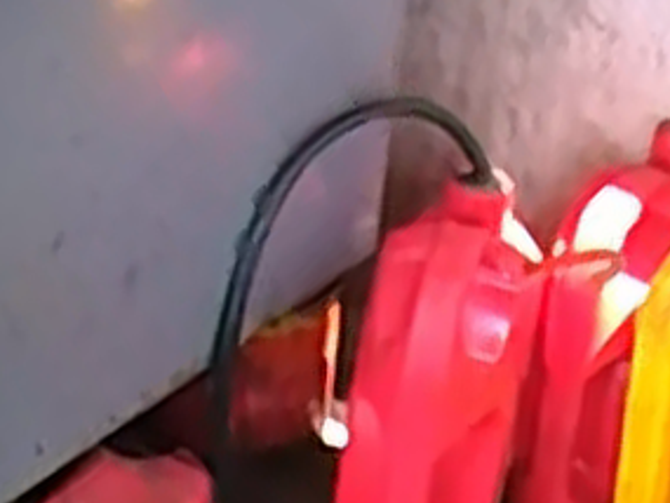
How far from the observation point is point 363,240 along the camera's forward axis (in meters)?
1.21

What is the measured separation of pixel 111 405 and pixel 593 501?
0.43 m

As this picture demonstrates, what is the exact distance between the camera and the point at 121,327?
99.1 cm

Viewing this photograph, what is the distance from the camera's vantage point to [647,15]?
1222 millimetres

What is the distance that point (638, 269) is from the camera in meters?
1.15

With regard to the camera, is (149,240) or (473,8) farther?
(473,8)

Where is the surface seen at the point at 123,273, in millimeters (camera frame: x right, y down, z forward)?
(-127, 13, 982)

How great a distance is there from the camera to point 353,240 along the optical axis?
1.20 meters

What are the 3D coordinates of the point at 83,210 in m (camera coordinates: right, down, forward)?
(-0.144, -0.024, 0.937)

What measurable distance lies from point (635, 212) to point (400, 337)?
207 millimetres

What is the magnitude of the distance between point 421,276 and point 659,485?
0.22 meters

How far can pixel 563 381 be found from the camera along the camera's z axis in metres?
1.18

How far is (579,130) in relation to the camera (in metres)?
1.30

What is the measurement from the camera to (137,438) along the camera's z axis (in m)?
1.11

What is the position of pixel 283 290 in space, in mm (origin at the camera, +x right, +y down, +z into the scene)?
(-37, 28, 1175)

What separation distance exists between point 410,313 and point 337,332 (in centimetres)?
22.6

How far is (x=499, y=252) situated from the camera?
3.620 ft

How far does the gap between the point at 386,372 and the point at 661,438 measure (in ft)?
0.66

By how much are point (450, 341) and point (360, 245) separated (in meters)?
0.20
